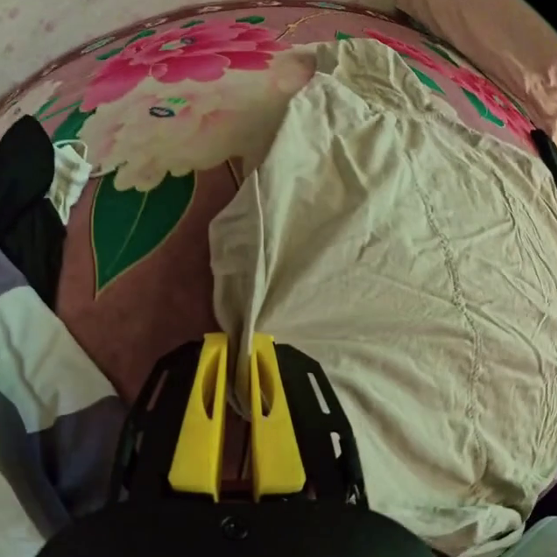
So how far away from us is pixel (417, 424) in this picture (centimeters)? 18.8 cm
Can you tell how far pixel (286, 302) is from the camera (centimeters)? 21.4 cm
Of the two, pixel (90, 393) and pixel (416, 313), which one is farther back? pixel (416, 313)
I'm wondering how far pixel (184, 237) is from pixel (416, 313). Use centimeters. 24.8 cm
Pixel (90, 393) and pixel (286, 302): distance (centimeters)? 20.3 cm
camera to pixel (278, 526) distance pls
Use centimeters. 3.5 cm
